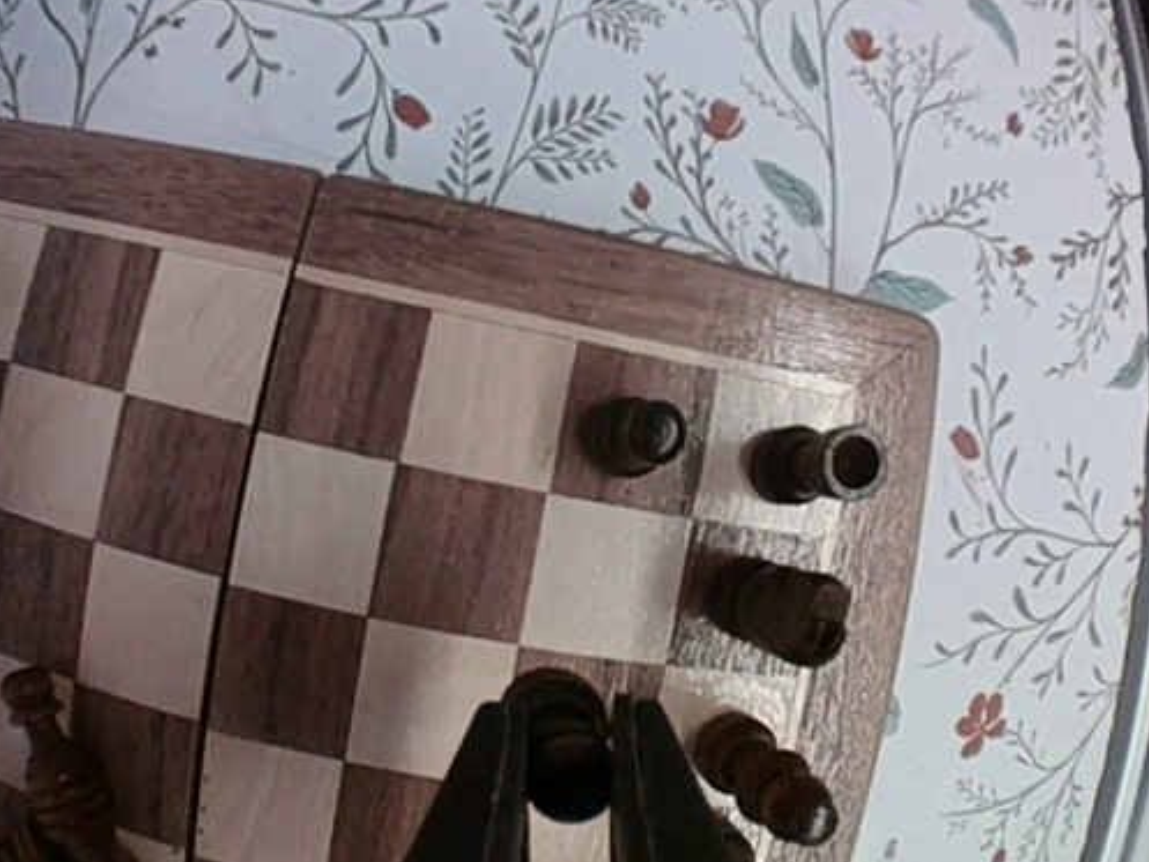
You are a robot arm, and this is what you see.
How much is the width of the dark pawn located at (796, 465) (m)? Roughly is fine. 0.01 m
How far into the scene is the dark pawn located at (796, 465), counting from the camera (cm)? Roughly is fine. 14 cm
